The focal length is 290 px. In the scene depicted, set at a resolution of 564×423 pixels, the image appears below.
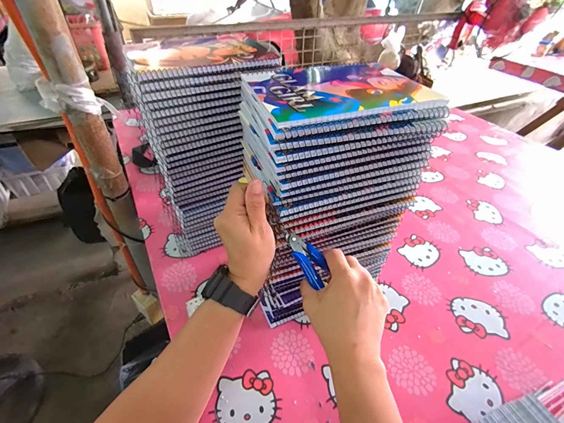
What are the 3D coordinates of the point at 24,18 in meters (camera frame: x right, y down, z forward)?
(-0.409, -0.307, 0.464)

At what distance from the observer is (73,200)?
1626mm

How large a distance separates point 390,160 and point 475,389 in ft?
1.140

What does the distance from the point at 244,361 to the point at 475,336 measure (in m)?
0.368

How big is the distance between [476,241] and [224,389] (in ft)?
1.876

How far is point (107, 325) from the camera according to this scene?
1.357 m

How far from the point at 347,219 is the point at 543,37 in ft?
7.897

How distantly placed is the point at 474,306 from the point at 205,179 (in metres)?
0.513

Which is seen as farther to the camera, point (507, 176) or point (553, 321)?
point (507, 176)

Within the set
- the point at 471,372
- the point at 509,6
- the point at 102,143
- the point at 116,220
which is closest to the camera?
the point at 471,372

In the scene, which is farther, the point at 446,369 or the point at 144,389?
the point at 446,369

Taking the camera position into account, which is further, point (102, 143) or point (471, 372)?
point (102, 143)

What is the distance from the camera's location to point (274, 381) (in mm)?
416

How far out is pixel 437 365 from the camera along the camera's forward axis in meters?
0.437

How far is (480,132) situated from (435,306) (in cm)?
78.1

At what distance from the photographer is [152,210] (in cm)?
66.7

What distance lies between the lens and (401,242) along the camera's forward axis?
618mm

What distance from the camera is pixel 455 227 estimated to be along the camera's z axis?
65.6cm

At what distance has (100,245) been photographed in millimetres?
1628

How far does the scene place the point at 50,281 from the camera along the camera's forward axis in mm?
1488

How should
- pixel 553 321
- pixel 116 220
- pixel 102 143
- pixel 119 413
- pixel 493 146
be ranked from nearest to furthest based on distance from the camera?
pixel 119 413 < pixel 553 321 < pixel 102 143 < pixel 116 220 < pixel 493 146

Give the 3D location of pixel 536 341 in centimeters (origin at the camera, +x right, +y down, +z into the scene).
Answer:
(40.4, 20.6, 46.4)

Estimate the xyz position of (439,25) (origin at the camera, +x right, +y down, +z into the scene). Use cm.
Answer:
(82.0, -97.0, 152.6)
